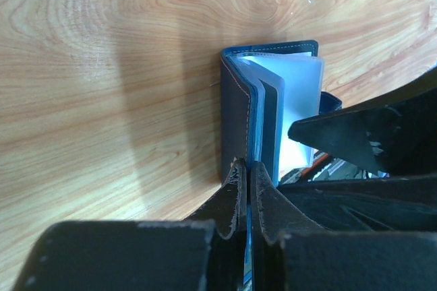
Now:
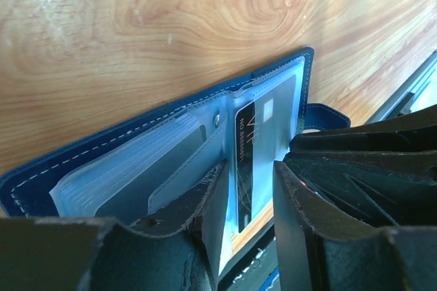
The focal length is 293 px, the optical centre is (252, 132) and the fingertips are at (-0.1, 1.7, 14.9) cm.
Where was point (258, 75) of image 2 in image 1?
[257, 48]
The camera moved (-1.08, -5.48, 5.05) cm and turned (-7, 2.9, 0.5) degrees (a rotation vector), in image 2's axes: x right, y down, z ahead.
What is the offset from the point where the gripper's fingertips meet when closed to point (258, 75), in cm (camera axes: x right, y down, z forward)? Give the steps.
In image 1: (257, 48)
Lens distortion: small
Without the rotation = (257, 48) rotated by (7, -2.9, -0.5) degrees = (241, 8)
Disparity in y = 8 - 75 = -67 px
Pixels from centre = 8 - 132 = -124 px
Depth = (focal length * move down - pixels from centre * move ahead) / disparity = (293 * (-5.48) - (-124) * 5.05) / (-67) = (-1605.64 - (-626.2)) / (-67) = -979.44 / (-67) = 14.6 cm
Right of the camera = (x - centre x) * depth / focal length = (258 - 252) * 14.6 / 293 = 0.3 cm
Down from the camera = (y - centre y) * depth / focal length = (75 - 132) * 14.6 / 293 = -2.8 cm
From the fingertips = (right, down, depth) - fingertips = (0.3, -2.8, 14.6) - (-0.1, 1.7, 14.9) = (0.4, -4.5, -0.3) cm
Between the fingers? no
